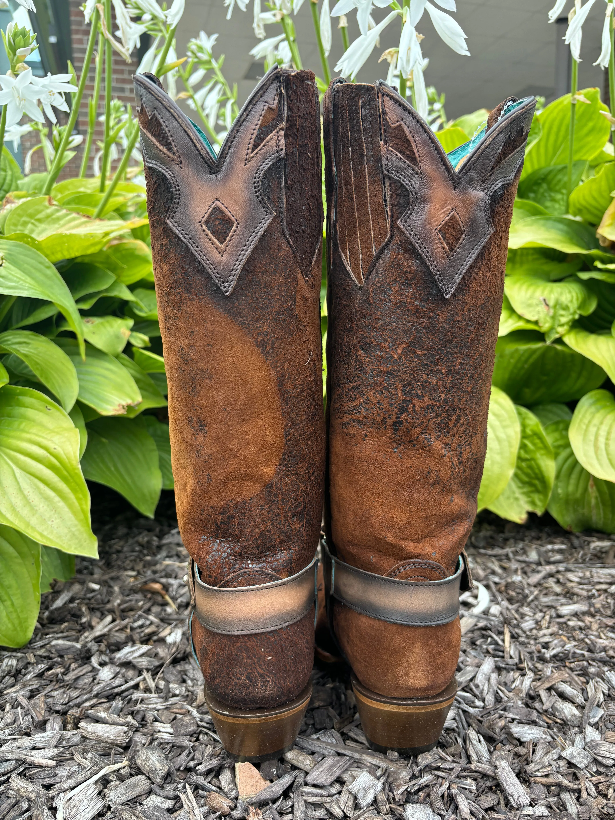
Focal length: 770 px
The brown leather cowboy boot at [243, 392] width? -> approx. 91 millimetres
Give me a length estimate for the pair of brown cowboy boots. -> approx. 393 millimetres
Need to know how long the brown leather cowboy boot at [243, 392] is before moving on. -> approx. 398 millimetres
